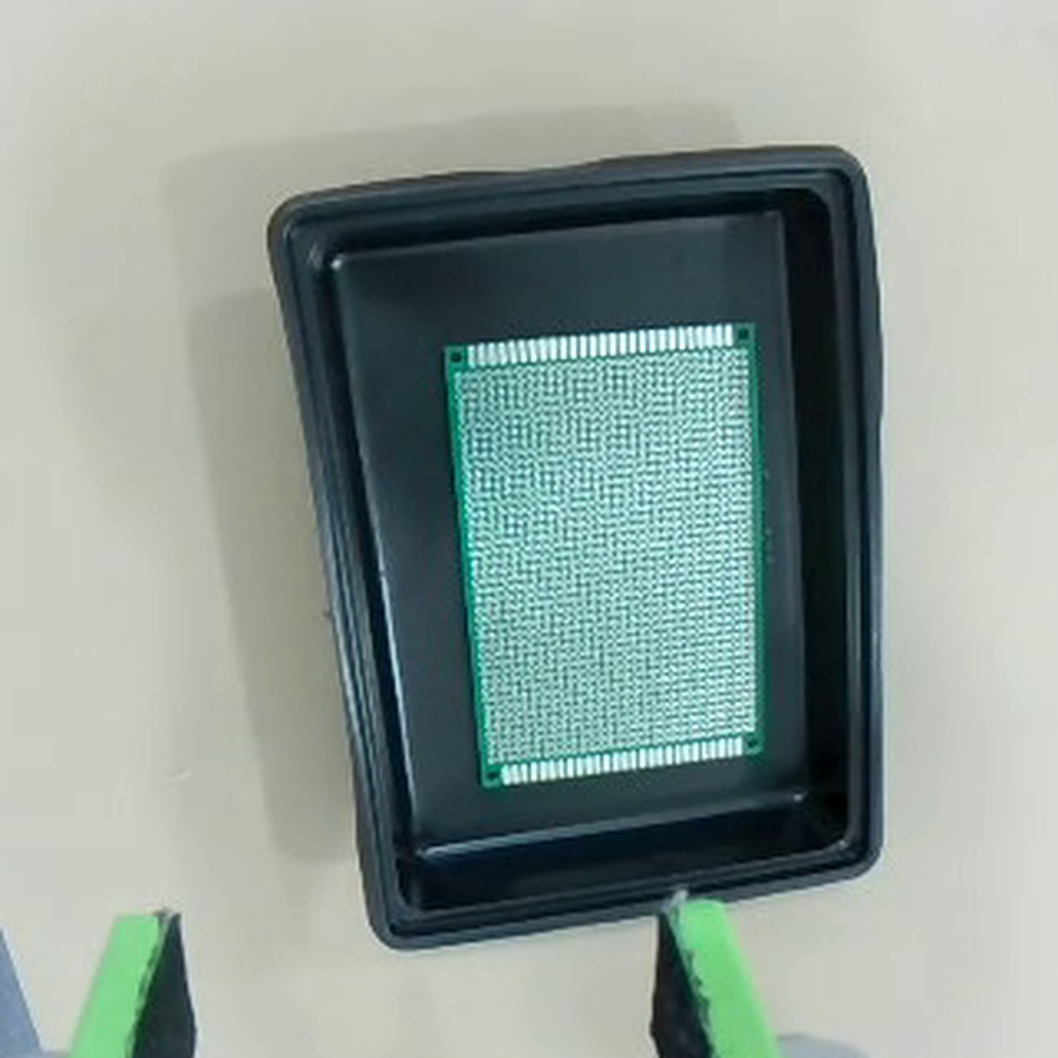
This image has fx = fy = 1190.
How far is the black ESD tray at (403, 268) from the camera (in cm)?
28.6
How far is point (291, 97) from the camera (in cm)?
26.9
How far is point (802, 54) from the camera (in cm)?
27.0
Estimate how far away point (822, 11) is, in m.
0.267
